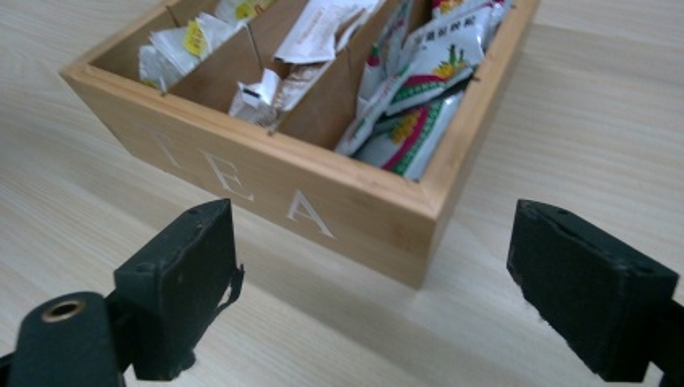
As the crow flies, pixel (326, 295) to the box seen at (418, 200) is 3.4 inches.
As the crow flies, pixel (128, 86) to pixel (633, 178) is 11.7 inches.
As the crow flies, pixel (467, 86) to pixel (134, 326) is 6.7 inches.
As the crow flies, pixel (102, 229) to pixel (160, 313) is 8.0 inches.
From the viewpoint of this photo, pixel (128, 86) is 7.4 inches away.
